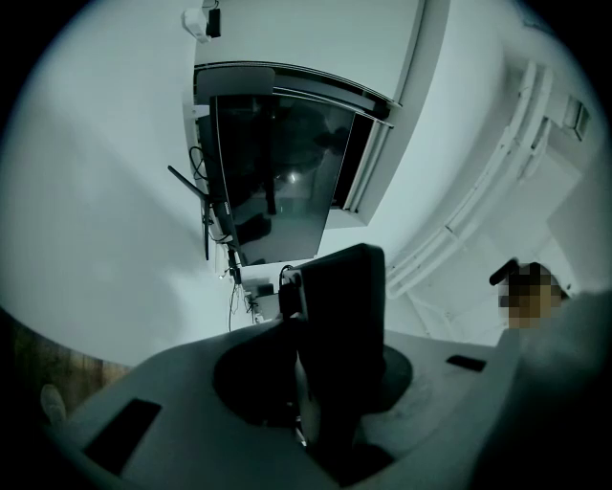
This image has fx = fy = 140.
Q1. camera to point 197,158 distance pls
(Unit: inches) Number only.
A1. 14.7

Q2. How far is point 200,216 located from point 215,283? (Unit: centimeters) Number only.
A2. 27.2

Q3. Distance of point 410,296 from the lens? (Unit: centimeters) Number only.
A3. 210.7

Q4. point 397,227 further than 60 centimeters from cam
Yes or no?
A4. yes

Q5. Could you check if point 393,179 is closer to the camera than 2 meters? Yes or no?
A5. yes

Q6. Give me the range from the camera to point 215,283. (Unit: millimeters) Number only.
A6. 523

